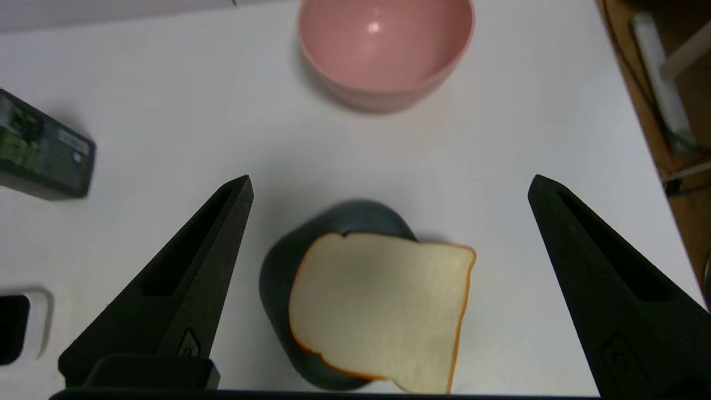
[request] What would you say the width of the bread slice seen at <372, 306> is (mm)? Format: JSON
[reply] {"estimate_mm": 131}
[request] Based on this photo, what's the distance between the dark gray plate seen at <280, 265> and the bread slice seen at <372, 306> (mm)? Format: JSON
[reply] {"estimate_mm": 85}
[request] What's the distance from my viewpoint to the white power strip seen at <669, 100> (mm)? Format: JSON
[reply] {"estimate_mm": 1147}
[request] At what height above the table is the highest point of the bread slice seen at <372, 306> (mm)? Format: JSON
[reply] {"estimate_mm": 57}
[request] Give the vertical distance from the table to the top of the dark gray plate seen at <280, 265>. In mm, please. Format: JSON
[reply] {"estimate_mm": 29}
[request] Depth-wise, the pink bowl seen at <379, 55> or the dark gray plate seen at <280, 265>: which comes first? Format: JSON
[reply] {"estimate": "dark gray plate"}
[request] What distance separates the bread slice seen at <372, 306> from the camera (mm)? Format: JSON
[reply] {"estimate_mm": 265}
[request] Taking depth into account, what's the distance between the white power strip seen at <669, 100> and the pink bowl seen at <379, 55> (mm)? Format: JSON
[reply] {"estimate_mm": 1253}
